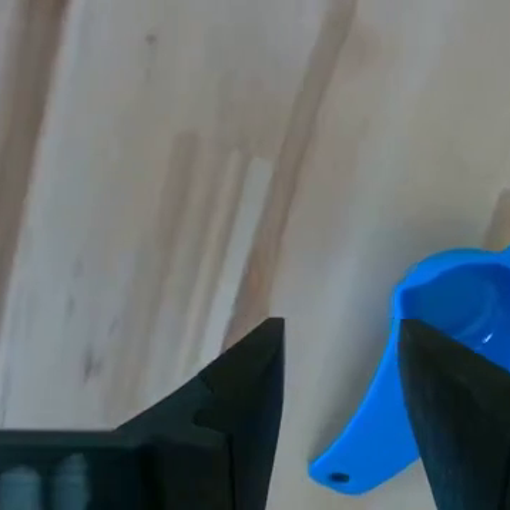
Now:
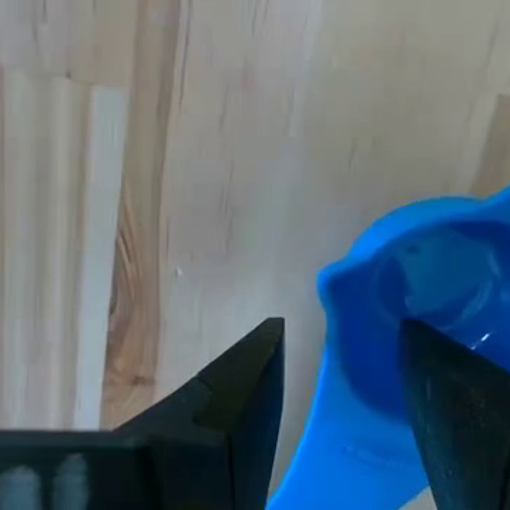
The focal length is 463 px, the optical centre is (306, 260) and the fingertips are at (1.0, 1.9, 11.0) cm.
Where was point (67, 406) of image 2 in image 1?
[191, 367]
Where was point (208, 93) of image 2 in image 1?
[325, 166]
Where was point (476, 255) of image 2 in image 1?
[487, 286]
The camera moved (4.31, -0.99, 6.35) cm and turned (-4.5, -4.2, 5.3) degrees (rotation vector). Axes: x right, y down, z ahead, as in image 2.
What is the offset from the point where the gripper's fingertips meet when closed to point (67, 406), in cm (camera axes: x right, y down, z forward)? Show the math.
In image 1: (191, 367)
Lens distortion: small
With the camera's turn undone = (191, 367) rotated by (4.5, 4.2, -5.3) degrees = (236, 336)
Shift in x = 236 - 67 = 169 px
Pixels from centre = 236 - 306 = -70 px
Depth = (focal length · move right - pixels from centre · move ahead) / shift = (463 · 4.31 - (-70) · 6.35) / 169 = (1995.53 - (-444.5)) / 169 = 2440.03 / 169 = 14.4 cm
Right of the camera = (x - centre x) · depth / focal length = (67 - 306) · 14.4 / 463 = -7.4 cm
Down from the camera = (y - centre y) · depth / focal length = (406 - 260) · 14.4 / 463 = 4.5 cm
Offset = (right, down, depth) - fingertips = (-7.4, 4.5, 14.4) - (1.0, 1.9, 11.0) = (-8.4, 2.6, 3.4) cm
Would closing now pinch that exact spot? no
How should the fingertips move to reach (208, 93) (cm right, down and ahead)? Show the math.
In image 1: (325, 166)
Lens distortion: small
With the camera's turn undone = (325, 166) rotated by (4.5, 4.2, -5.3) degrees = (349, 124)
Shift in x = 349 - 208 = 141 px
Pixels from centre = 349 - 306 = 43 px
Depth = (focal length · move right - pixels from centre · move ahead) / shift = (463 · 4.31 - 43 · 6.35) / 141 = (1995.53 - 273.05) / 141 = 1722.48 / 141 = 12.2 cm
Right of the camera = (x - centre x) · depth / focal length = (208 - 306) · 12.2 / 463 = -2.6 cm
Down from the camera = (y - centre y) · depth / focal length = (93 - 260) · 12.2 / 463 = -4.4 cm
Offset = (right, down, depth) - fingertips = (-2.6, -4.4, 12.2) - (1.0, 1.9, 11.0) = (-3.6, -6.3, 1.2) cm
Would closing now pinch that exact spot? no
